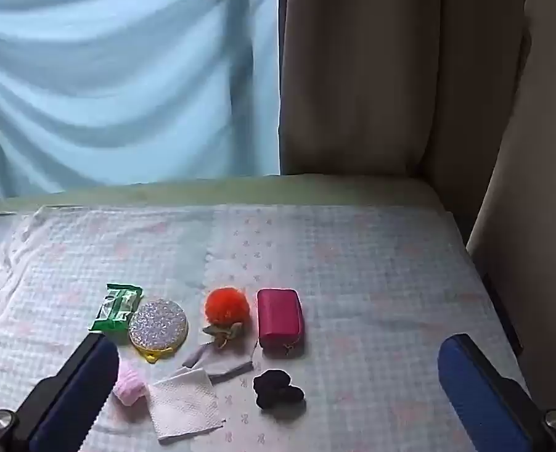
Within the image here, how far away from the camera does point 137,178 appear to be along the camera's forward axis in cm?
115.6

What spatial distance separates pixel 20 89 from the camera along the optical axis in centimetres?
92.0

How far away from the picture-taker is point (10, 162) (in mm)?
1070

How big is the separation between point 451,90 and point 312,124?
0.341 meters

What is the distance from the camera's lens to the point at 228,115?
1069 mm

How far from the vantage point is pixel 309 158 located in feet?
3.099

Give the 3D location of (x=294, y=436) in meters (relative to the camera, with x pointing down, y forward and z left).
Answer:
(0.293, 0.472, -0.023)

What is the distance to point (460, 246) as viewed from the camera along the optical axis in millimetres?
726

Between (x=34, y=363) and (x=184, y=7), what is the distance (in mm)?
898

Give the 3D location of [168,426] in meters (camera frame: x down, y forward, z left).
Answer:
(0.293, 0.485, 0.160)

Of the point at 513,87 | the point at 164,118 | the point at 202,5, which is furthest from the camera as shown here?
the point at 164,118

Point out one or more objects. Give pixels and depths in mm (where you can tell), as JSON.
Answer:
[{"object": "grey cloth strip", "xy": [220, 362], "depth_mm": 564}, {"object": "orange pompom", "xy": [225, 304], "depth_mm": 590}, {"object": "magenta pouch", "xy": [279, 319], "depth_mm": 581}, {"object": "green packet", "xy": [116, 307], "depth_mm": 620}, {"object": "pink fluffy roll", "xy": [128, 387], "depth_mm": 488}, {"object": "glittery round mirror", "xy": [157, 325]}]

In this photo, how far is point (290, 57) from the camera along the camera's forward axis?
783 millimetres

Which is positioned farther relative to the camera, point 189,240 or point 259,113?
point 259,113

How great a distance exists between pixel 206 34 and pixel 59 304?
29.78 inches

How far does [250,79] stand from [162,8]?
32.1 cm

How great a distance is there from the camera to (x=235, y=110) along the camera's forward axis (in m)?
1.063

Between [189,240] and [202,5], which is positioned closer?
[189,240]
